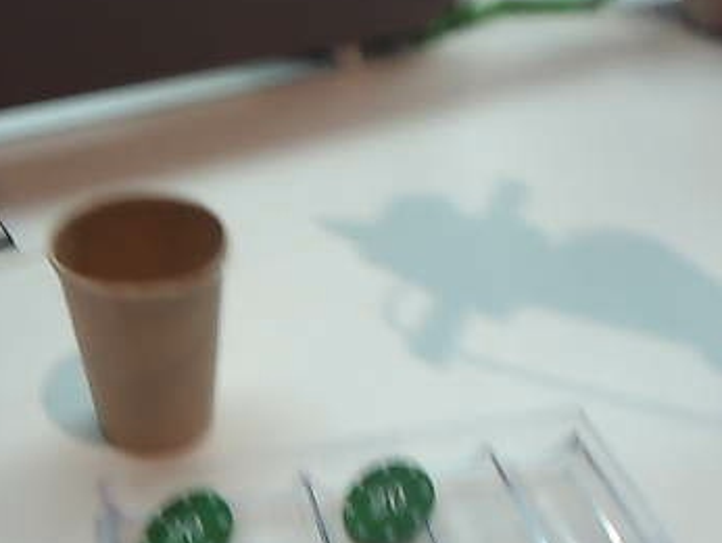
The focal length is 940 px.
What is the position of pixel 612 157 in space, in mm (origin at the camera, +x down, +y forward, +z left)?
(-77, 675, -171)

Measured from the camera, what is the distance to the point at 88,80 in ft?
2.149

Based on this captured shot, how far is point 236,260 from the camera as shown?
1.767 feet

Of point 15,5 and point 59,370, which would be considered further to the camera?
point 15,5

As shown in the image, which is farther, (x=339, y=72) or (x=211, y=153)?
(x=339, y=72)

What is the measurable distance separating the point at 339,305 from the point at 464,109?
277 millimetres

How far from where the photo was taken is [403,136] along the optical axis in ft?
2.250

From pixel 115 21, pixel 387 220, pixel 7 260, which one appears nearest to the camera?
pixel 7 260

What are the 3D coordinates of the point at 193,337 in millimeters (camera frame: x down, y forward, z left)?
(26, 375, 67)

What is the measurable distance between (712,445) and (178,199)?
0.262 meters

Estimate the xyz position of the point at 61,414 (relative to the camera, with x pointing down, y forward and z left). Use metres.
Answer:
(0.066, 0.422, 0.137)

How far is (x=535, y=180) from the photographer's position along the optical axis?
0.641 meters

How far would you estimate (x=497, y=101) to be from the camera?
74.5 centimetres

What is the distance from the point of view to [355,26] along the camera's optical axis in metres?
0.762

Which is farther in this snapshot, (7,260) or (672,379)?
(7,260)

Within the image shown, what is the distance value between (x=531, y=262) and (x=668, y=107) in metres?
0.264

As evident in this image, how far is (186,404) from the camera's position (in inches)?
15.61

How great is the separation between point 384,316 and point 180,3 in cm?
30.1

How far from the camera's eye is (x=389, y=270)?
0.540m

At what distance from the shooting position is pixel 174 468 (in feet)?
1.309

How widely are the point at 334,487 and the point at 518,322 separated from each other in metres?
0.156

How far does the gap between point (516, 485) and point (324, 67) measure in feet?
1.527

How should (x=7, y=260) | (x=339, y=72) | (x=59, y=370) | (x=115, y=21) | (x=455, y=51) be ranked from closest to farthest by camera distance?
1. (x=59, y=370)
2. (x=7, y=260)
3. (x=115, y=21)
4. (x=339, y=72)
5. (x=455, y=51)
